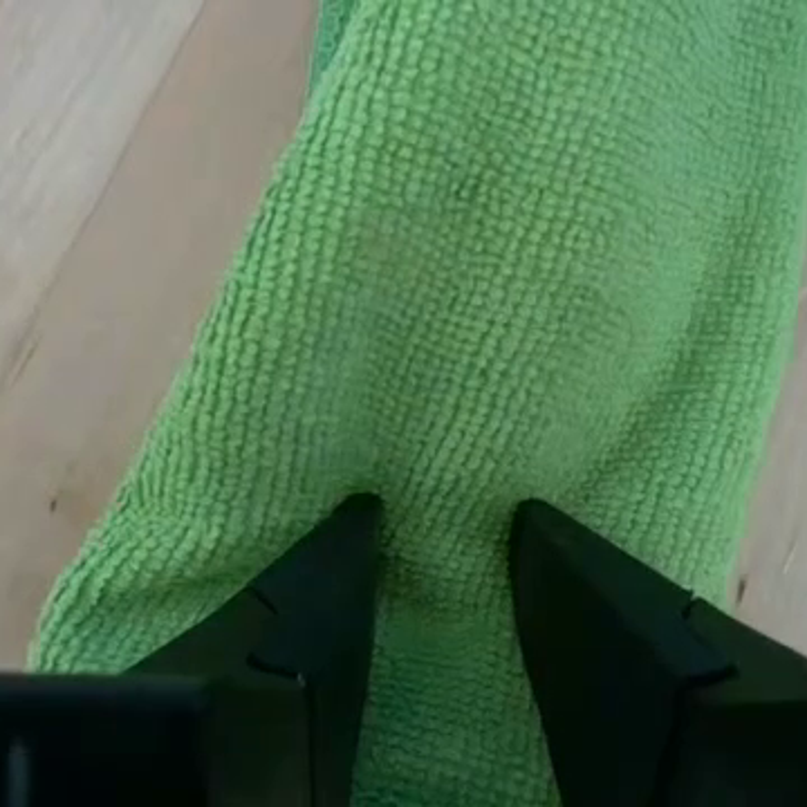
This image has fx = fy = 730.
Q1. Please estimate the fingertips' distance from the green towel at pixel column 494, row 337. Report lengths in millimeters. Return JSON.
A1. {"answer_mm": 31}

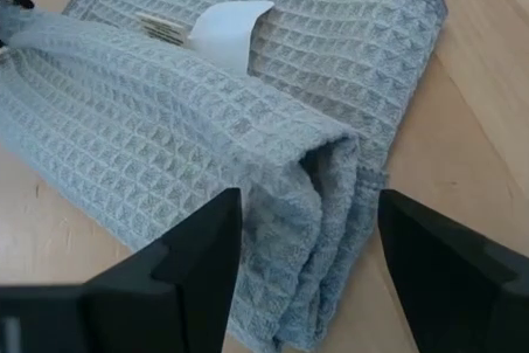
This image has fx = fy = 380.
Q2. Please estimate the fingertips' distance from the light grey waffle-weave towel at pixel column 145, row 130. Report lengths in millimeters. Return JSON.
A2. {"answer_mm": 83}

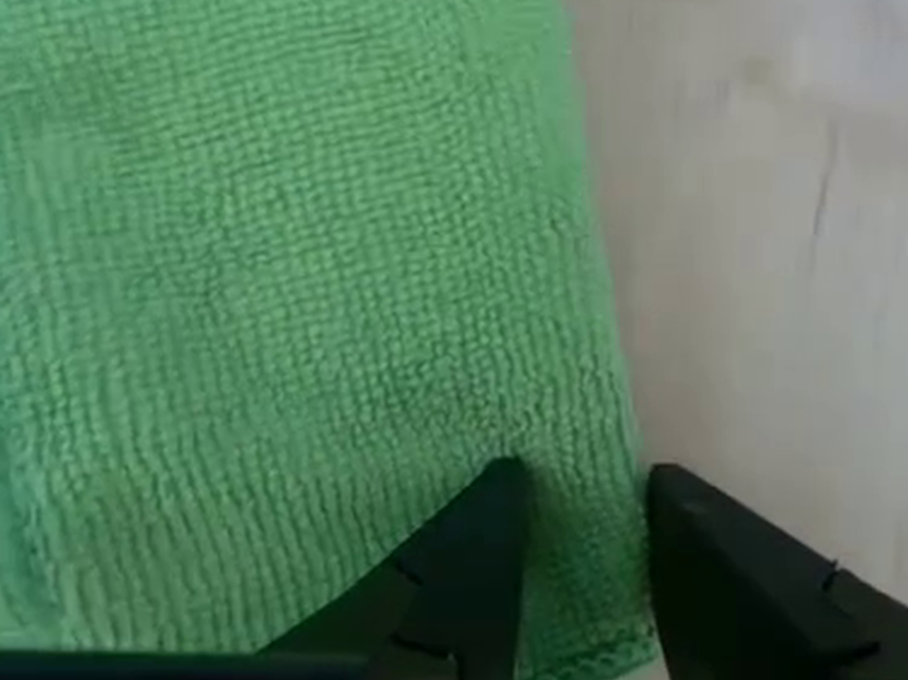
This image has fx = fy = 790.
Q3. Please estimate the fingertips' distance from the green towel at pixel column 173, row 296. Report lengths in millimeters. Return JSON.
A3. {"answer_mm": 60}

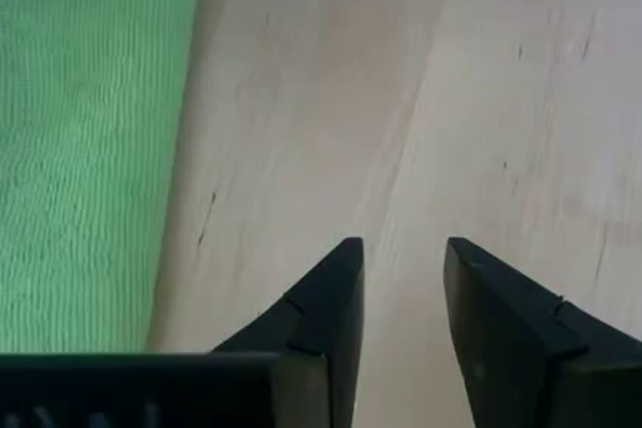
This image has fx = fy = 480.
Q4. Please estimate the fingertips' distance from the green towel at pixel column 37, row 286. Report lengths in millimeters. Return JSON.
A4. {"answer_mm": 141}

